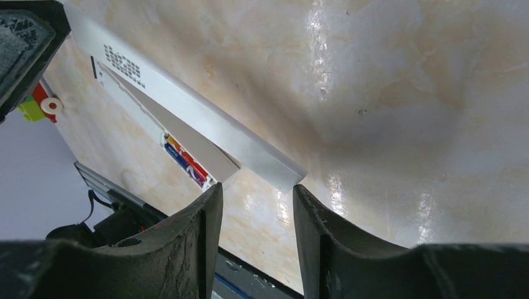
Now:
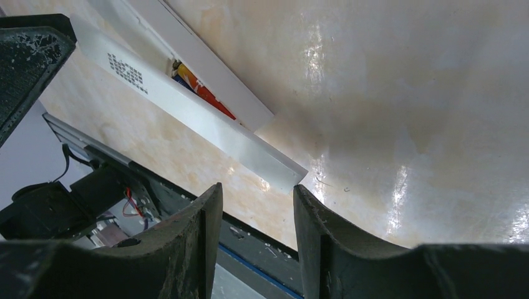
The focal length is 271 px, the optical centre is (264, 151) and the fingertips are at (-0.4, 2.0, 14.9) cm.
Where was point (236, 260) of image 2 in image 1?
[234, 291]
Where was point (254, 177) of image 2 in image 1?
[238, 217]
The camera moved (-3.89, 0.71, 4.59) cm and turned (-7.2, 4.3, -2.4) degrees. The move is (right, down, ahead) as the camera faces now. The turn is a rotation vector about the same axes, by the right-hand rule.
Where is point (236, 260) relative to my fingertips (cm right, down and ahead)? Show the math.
In image 1: (234, 291)
Lens distortion: small
Without the rotation = (234, 291) rotated by (7.2, -4.3, 2.4) degrees = (210, 250)
Parallax in x = 210 - 236 = -26 px
Pixels from centre = 210 - 264 = -54 px
Depth = (focal length * move right - pixels from centre * move ahead) / parallax = (271 * (-3.89) - (-54) * 4.59) / (-26) = (-1054.19 - (-247.86)) / (-26) = -806.33 / (-26) = 31.0 cm
Right of the camera = (x - centre x) * depth / focal length = (236 - 264) * 31.0 / 271 = -3.2 cm
Down from the camera = (y - centre y) * depth / focal length = (260 - 151) * 31.0 / 271 = 12.5 cm
Offset = (right, down, depth) - fingertips = (-3.2, 12.5, 31.0) - (-0.4, 2.0, 14.9) = (-2.8, 10.5, 16.1) cm
Between the fingers? no
